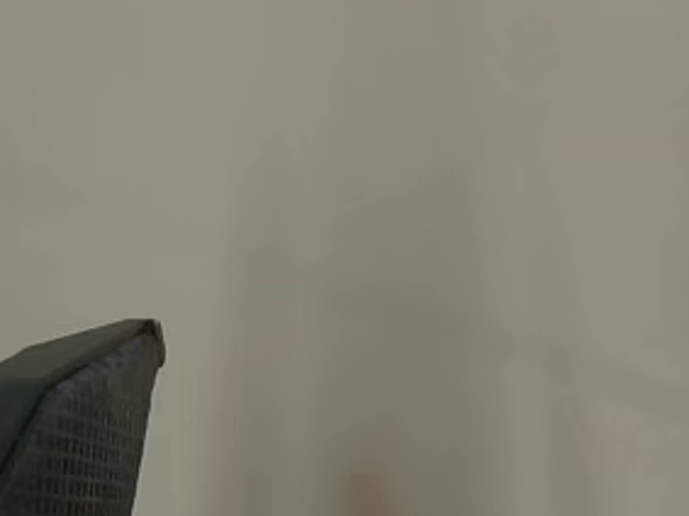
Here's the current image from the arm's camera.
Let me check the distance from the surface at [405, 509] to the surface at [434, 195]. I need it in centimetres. The distance is about 11.5 centimetres.
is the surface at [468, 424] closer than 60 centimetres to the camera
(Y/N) Y.
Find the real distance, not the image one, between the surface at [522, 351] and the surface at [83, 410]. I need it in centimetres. About 23.1 centimetres, straight-line.
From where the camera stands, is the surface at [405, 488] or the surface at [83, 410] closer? The surface at [83, 410], I think.
